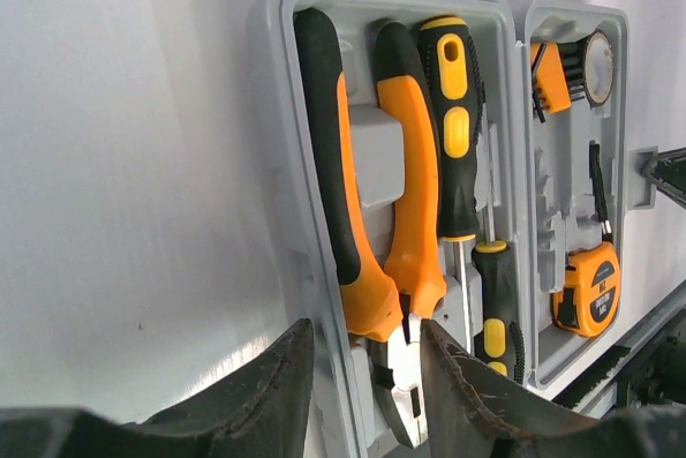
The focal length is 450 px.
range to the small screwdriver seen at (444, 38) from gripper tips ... 4.2 inches.
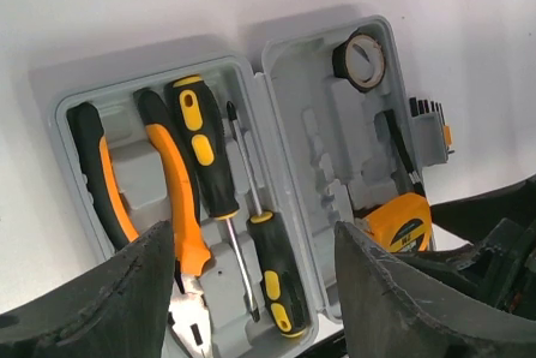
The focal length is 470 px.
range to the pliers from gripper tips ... 5.5 inches.
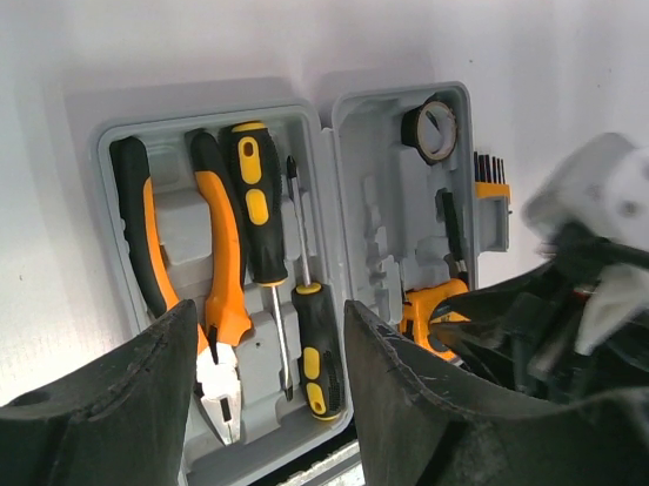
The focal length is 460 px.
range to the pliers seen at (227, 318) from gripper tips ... 3.3 inches.
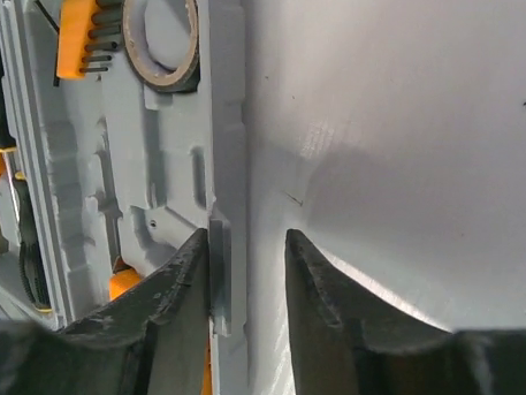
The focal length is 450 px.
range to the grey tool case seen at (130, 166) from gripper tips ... 2.5 inches.
